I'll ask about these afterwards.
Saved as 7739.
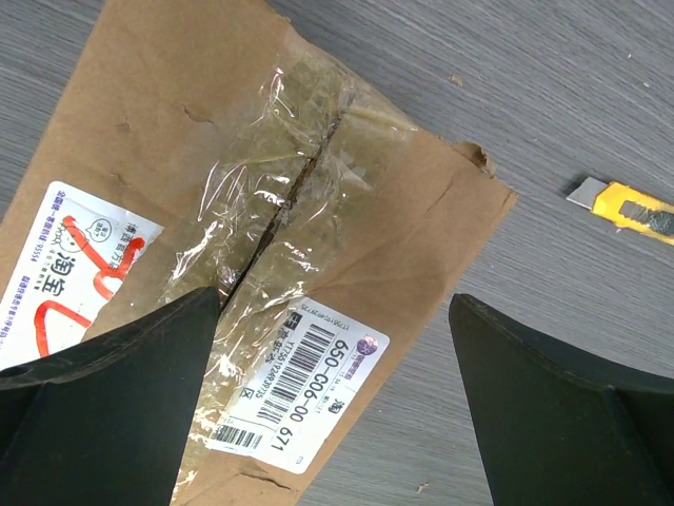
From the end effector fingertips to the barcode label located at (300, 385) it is 1.6 in.
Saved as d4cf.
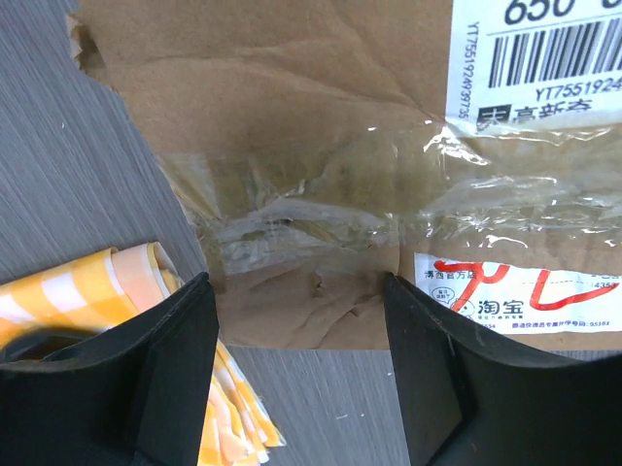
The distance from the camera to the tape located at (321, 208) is 4.8 in.
